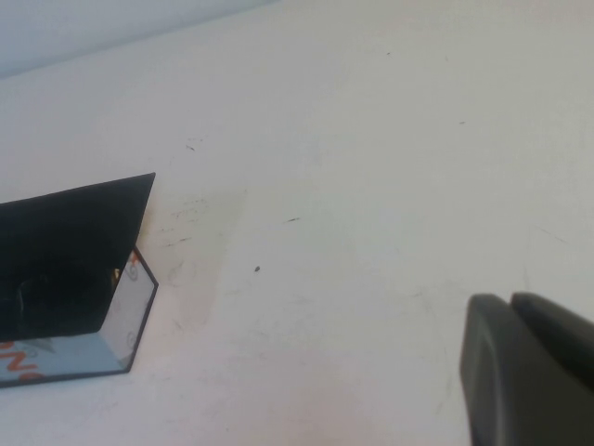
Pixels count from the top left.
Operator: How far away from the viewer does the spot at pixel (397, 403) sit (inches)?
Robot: 10.4 in from the camera.
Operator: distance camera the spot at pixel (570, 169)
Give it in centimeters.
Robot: Roughly 35.5 cm from the viewpoint.
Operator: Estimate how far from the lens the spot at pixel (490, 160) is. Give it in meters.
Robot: About 0.381 m.
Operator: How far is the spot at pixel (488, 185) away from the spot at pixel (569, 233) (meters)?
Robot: Straight line: 0.062 m.
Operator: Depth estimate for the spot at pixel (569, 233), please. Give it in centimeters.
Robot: The camera is 31.6 cm from the spot at pixel (569, 233).
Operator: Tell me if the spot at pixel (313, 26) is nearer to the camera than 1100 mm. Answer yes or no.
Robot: Yes
